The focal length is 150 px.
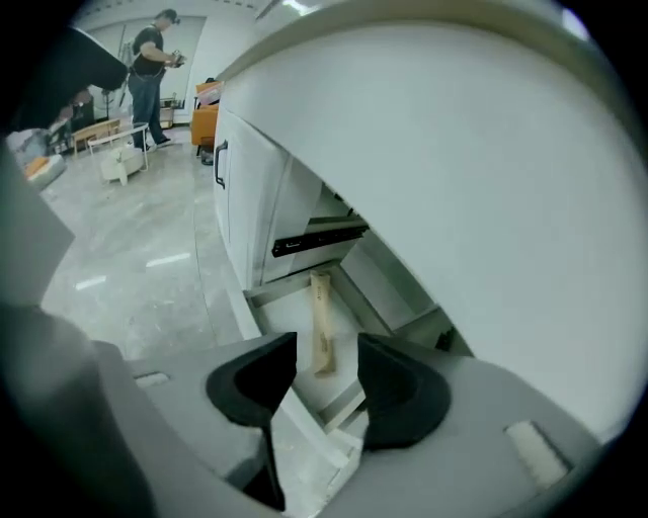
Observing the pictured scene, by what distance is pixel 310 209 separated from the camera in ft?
0.61

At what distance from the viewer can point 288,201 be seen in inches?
6.18

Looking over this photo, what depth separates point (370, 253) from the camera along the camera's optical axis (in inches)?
23.18

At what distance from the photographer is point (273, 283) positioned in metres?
0.28

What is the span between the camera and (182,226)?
0.69 meters

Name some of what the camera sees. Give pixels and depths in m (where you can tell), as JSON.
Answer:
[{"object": "person", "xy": [152, 61]}, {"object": "drawer", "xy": [294, 304], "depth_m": 0.306}, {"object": "long tan packet", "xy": [322, 326], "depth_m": 0.280}]

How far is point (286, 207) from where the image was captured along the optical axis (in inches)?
6.39

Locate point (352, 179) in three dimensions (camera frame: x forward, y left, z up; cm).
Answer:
(6.0, -1.2, 3.3)

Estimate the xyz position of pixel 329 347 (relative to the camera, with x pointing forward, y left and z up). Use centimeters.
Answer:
(26.8, -1.0, -17.1)

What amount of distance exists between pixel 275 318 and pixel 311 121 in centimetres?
29.8

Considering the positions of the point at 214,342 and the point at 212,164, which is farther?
the point at 212,164

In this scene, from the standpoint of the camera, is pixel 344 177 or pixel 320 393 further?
pixel 320 393

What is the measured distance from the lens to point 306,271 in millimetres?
318

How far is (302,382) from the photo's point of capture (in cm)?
22.4

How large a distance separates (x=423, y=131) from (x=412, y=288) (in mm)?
548

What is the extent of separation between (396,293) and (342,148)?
22.34 inches

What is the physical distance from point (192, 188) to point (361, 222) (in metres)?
1.33

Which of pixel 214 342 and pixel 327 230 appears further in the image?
pixel 214 342
